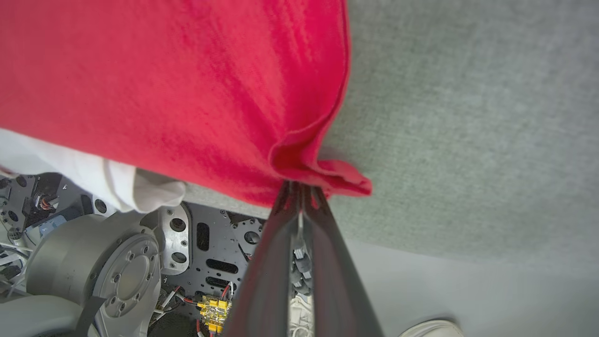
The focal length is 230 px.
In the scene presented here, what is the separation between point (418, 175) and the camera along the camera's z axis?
0.095m

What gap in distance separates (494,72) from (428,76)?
2.1 cm

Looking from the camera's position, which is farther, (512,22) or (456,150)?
(456,150)

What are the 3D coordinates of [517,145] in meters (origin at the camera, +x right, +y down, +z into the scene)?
(0.084, -0.007, 0.084)

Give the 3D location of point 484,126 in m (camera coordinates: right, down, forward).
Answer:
(0.069, -0.014, 0.083)

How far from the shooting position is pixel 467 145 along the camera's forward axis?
88 millimetres

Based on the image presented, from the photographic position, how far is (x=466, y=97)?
80 millimetres

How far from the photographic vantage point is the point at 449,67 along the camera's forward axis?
74mm

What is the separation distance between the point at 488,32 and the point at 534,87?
0.085ft

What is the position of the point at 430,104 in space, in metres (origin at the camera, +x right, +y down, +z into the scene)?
(0.047, -0.022, 0.081)

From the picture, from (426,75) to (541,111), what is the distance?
0.044 m

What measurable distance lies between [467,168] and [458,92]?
0.107 feet

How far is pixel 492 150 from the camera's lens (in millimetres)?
87

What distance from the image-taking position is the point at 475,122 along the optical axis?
83mm

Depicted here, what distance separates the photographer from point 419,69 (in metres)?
0.076

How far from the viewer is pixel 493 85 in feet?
0.247

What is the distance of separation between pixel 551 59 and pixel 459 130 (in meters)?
0.034

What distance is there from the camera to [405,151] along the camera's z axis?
0.300 ft
